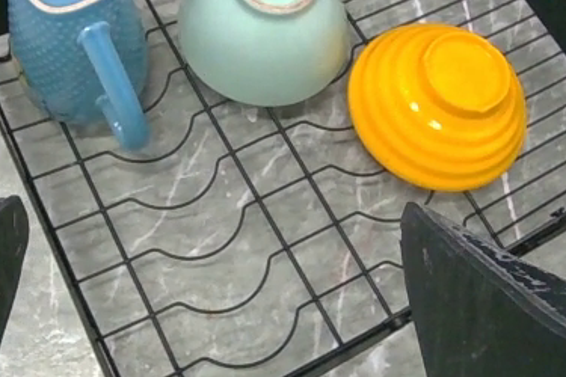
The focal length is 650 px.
(1) Sharing only one half of the picture, left or right, which half would mostly show the blue handle?
Solution: left
(2) Suppose a robot drags the blue handle a little to the left. Relative to the image, is that away from the centre or toward the centre?
Solution: away from the centre
(3) After a left-right mirror of this image, would the bowl at (433, 86) sit in the right or left half?
Solution: left
